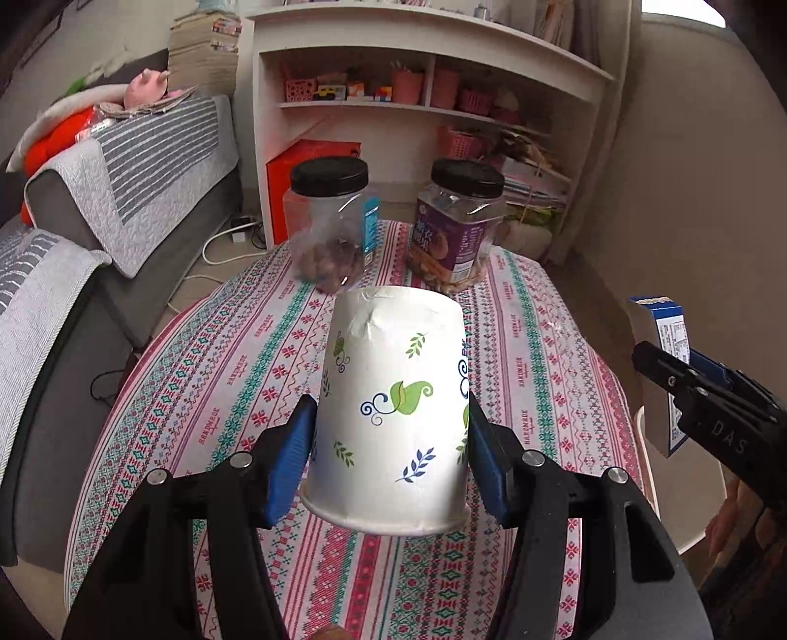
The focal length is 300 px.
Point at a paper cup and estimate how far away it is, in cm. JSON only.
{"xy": [389, 461], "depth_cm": 8.5}
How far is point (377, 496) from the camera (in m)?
0.082
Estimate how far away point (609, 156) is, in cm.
70.5
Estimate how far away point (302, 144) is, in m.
0.911
